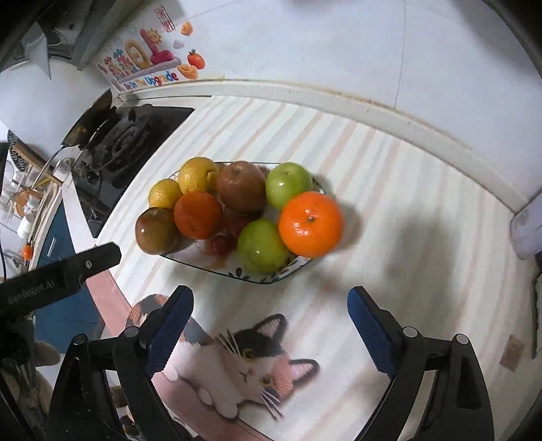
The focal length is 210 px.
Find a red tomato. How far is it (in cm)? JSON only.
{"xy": [194, 58], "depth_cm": 35.7}
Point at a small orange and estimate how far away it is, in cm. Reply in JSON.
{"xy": [311, 219], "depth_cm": 18.0}
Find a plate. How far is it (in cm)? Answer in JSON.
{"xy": [192, 256], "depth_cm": 26.7}
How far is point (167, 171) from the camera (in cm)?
37.5
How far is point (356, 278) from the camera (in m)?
0.23
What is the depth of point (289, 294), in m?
0.24
